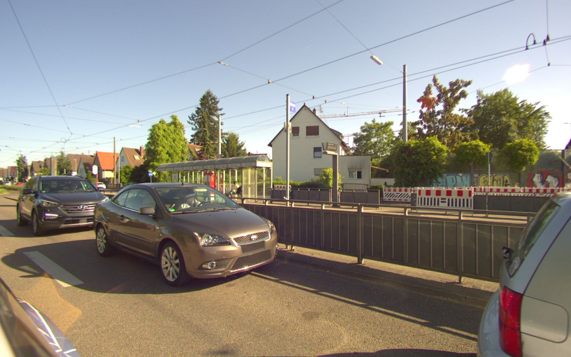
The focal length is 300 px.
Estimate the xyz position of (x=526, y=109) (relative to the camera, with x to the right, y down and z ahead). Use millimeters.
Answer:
(33084, -8954, 40004)

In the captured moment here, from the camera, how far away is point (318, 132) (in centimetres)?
3909

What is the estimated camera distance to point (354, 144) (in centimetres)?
6157

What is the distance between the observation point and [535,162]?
1943cm

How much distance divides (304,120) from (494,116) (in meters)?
25.4

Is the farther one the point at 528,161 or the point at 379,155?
the point at 379,155

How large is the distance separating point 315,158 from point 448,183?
1960 centimetres

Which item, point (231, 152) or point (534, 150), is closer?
point (534, 150)

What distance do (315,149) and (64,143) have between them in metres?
27.6

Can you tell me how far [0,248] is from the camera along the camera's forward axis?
6548 mm

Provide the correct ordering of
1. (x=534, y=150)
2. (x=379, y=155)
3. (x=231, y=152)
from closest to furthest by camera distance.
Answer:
(x=534, y=150), (x=379, y=155), (x=231, y=152)

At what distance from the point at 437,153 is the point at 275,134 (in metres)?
22.7

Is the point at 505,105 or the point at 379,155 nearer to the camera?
the point at 505,105

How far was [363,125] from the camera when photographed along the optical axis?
5943cm

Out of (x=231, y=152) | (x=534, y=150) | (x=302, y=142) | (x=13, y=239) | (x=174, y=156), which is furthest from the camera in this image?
(x=231, y=152)

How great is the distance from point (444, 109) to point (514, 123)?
66.8 ft

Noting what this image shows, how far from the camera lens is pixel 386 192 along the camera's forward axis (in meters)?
21.8

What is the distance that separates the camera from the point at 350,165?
37749 millimetres

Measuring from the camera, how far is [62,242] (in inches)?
284

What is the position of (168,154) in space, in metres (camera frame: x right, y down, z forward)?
(-19.12, -3.81, 50.36)

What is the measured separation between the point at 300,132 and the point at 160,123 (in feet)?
90.2

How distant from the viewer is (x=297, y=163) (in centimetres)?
3986

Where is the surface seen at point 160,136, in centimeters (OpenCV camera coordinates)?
(-1978, -653, 4857)
